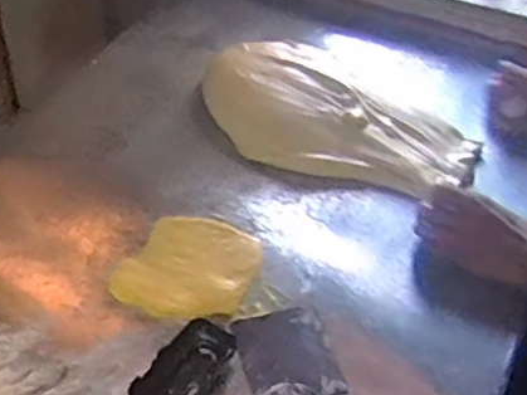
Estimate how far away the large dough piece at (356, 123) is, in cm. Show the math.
Endpoints: (201, 84), (482, 154)
Physical span ≈ 35.8 cm
Span in pixels = √((482 - 201)² + (154 - 84)²) = 290 px
Focal length ≈ 720 px
Distance = focal length · physical span / span in pixels = 720 · 35.8 / 290 = 88.9 cm
